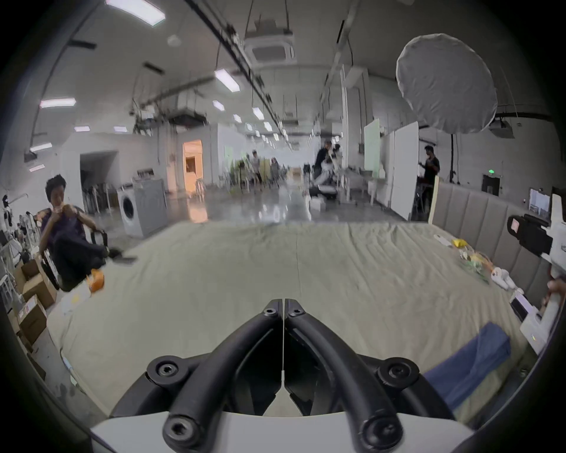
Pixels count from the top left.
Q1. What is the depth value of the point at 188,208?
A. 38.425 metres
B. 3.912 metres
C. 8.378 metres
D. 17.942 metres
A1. B.

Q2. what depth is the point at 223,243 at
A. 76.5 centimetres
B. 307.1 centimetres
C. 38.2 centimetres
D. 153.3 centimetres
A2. A.

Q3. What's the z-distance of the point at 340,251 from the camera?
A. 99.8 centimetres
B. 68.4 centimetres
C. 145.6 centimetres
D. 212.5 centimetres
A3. B.

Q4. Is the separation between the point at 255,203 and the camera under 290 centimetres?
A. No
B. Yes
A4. A.

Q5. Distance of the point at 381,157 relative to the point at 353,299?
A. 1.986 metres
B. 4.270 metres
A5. B.

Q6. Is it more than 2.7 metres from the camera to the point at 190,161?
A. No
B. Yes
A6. B.

